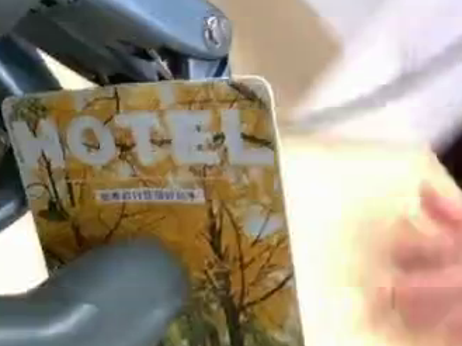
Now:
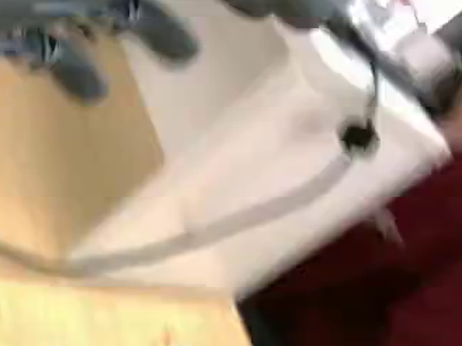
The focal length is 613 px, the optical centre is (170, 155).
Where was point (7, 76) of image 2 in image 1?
out of view
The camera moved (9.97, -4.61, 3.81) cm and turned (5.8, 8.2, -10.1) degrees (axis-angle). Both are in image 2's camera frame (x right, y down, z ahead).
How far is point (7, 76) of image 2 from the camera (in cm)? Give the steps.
Match in image 1: out of view, so can't triangulate
Estimated depth ≈ 56.8 cm
